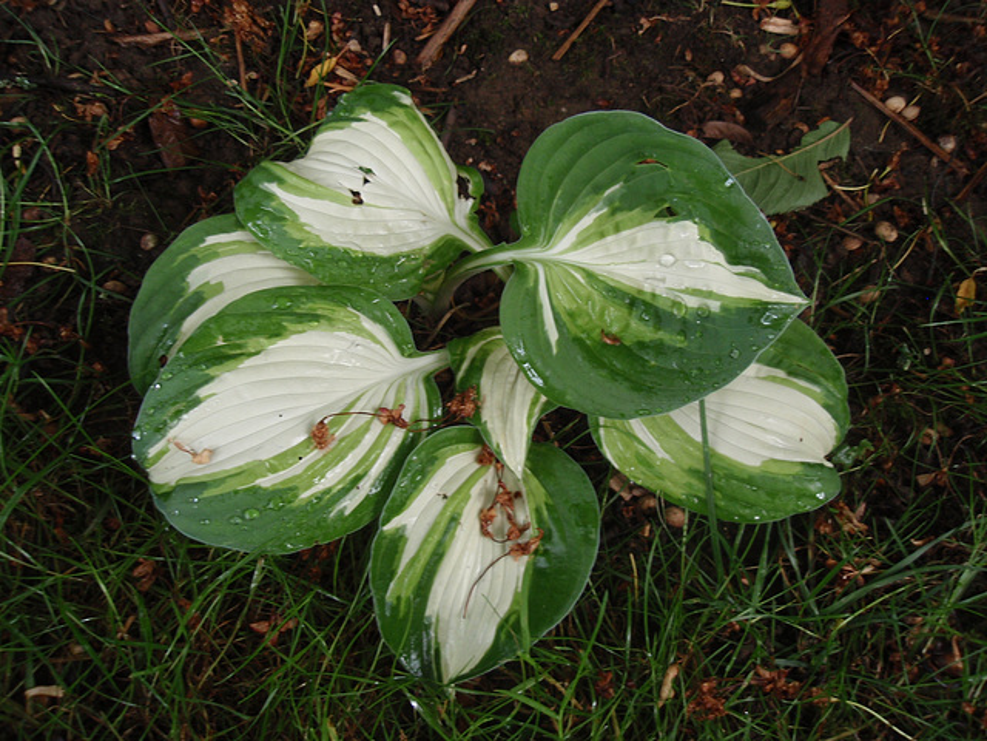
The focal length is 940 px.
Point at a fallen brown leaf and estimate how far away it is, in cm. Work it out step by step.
Position in the image: (171, 138)
Endpoints: (162, 107), (182, 165)
Span in pixels = √((182 - 162)² + (165 - 107)²) = 61 px
Physical span ≈ 3.3 cm
Distance = focal length · physical span / span in pixels = 940 · 3.3 / 61 = 50.9 cm
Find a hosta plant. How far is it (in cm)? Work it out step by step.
Position in the image: (469, 468)
Endpoints: (142, 388), (821, 345)
Span in pixels = √((821 - 142)² + (388 - 345)²) = 680 px
Physical span ≈ 29.6 cm
Distance = focal length · physical span / span in pixels = 940 · 29.6 / 680 = 40.9 cm
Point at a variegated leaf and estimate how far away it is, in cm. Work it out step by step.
Position in the image: (636, 269)
Endpoints: (552, 127), (707, 392)
Span in pixels = √((707 - 552)² + (392 - 127)²) = 307 px
Physical span ≈ 12.6 cm
Distance = focal length · physical span / span in pixels = 940 · 12.6 / 307 = 38.6 cm
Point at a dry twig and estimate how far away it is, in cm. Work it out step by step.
Position in the image: (156, 37)
Endpoints: (113, 42), (201, 34)
Span in pixels = √((201 - 113)² + (42 - 34)²) = 88 px
Physical span ≈ 4.7 cm
Distance = focal length · physical span / span in pixels = 940 · 4.7 / 88 = 50.2 cm
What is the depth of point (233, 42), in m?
0.51
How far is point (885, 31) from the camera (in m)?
0.53
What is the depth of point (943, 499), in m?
0.49
